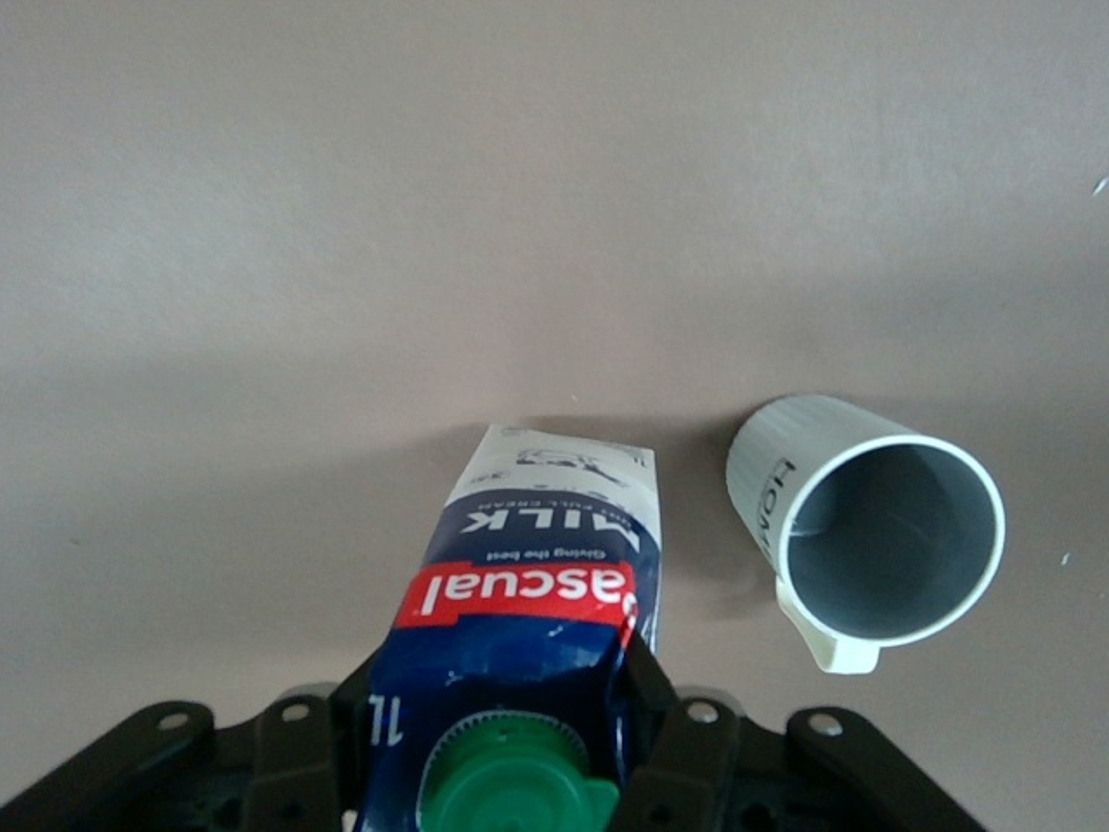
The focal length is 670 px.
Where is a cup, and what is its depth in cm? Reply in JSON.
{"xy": [875, 519], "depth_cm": 31.6}
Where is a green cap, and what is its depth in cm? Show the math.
Location: (510, 775)
Edge pixels: (428, 772), (586, 772)
Size in the image = 586 - 428 = 158 px
True size: about 2.8 cm
Depth = focal length * true size / size in the image = 670 * 2.8 / 158 = 11.9 cm
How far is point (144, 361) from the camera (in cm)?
32.5
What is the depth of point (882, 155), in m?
0.303
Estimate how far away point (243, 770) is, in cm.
10.5
